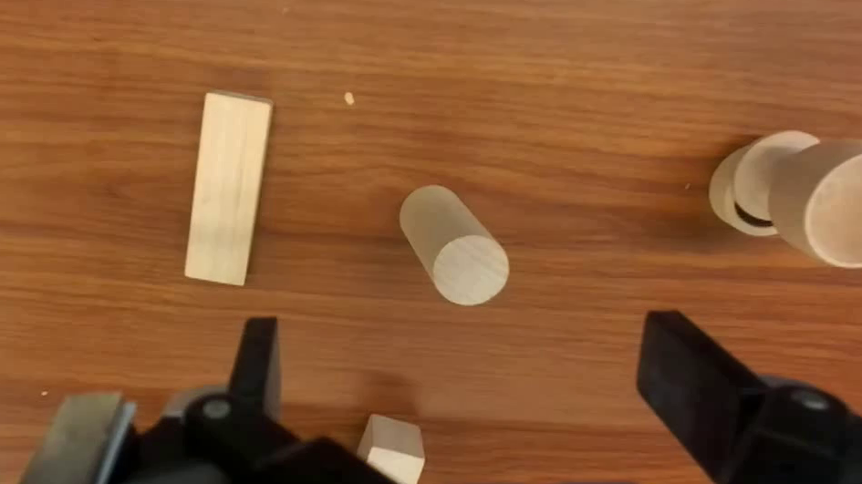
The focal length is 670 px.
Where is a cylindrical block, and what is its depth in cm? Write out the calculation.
Pixel: (461, 252)
Opposite edges: (425, 268), (479, 221)
Size in the image = √((479 - 425)² + (268 - 221)²) = 72 px
True size ≈ 3.0 cm
Distance = focal length · true size / size in the image = 670 · 3.0 / 72 = 27.9 cm
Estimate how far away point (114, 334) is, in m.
0.356
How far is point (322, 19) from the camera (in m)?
0.301
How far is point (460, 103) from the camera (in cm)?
31.1
